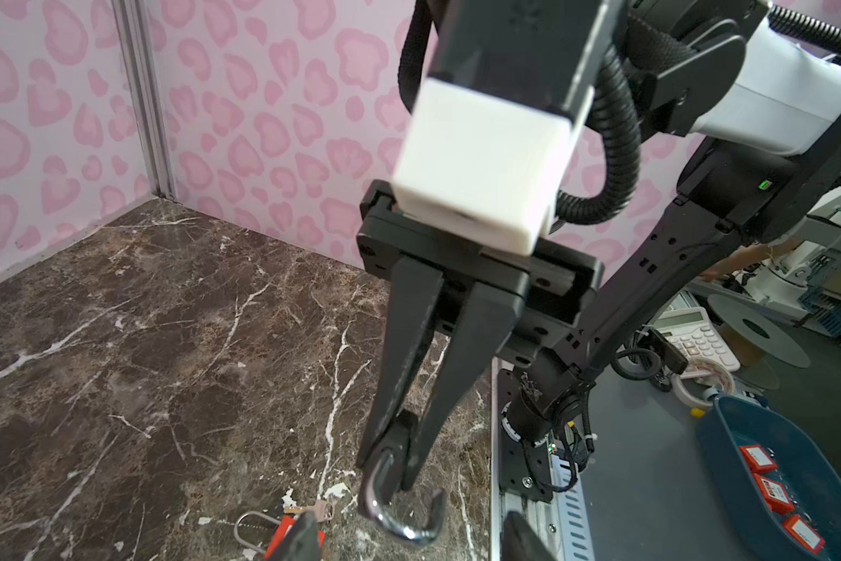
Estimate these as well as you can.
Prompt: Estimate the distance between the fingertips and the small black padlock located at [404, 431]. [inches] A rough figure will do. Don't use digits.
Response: Two inches

